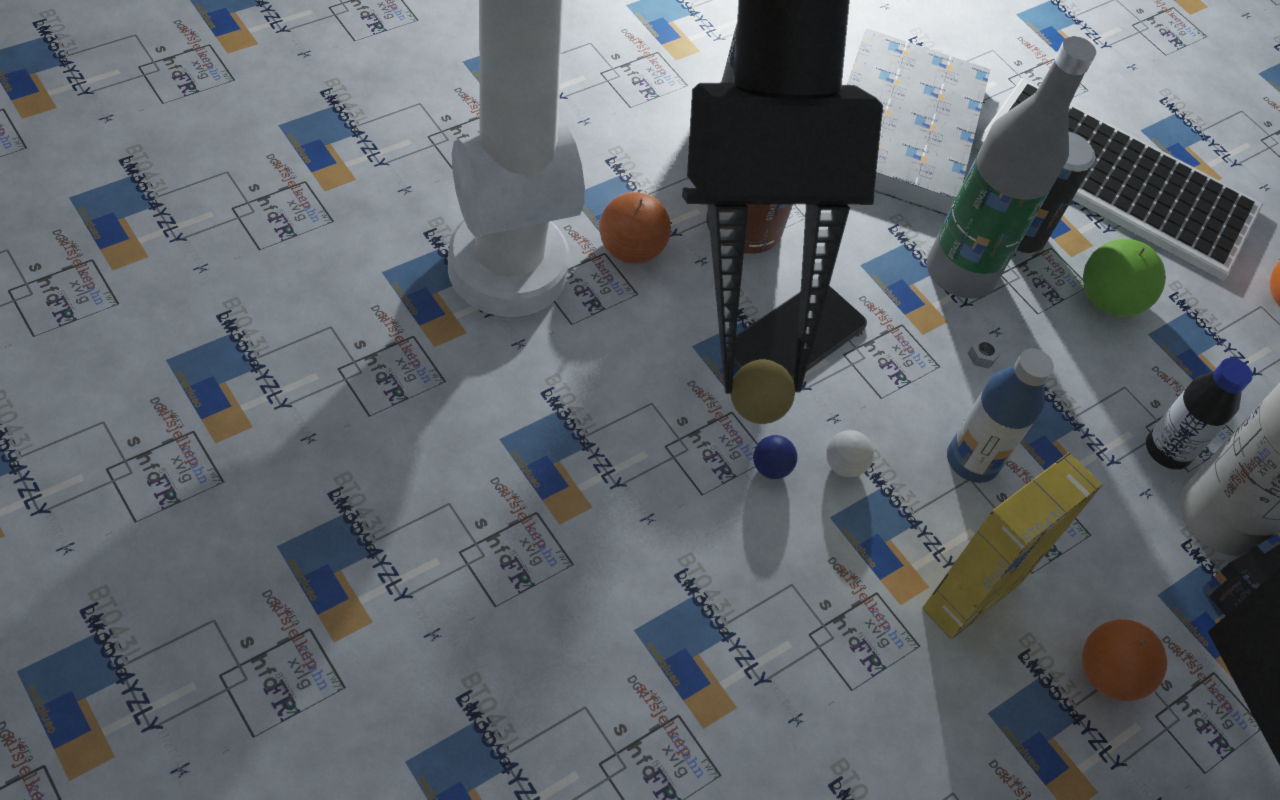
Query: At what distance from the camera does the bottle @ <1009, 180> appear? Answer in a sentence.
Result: The distance between the camera and the bottle @ <1009, 180> comes out to 1.29 metres.
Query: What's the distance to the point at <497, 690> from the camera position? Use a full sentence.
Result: From the viewpoint of this photo, the point at <497, 690> is 1.12 metres away.
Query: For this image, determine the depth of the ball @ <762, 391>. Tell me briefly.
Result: The ball @ <762, 391> lies at roughly 0.84 metres from the camera.
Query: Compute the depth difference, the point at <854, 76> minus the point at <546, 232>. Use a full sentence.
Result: The depth offset of the point at <854, 76> relative to the point at <546, 232> is 0.26 metres.
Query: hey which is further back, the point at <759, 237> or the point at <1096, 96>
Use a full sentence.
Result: Between the point at <759, 237> and the point at <1096, 96>, the greater distance from the camera belongs to the point at <1096, 96>.
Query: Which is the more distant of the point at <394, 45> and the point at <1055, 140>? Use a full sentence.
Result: Of the point at <394, 45> and the point at <1055, 140>, the one farther from the camera is the point at <394, 45>.
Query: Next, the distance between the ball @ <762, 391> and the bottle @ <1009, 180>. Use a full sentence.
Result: The real-world distance between the ball @ <762, 391> and the bottle @ <1009, 180> is approximately 0.56 metres.
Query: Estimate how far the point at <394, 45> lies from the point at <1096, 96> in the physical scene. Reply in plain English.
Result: Straight-line distance, the point at <1096, 96> to the point at <394, 45>: 0.81 metres.
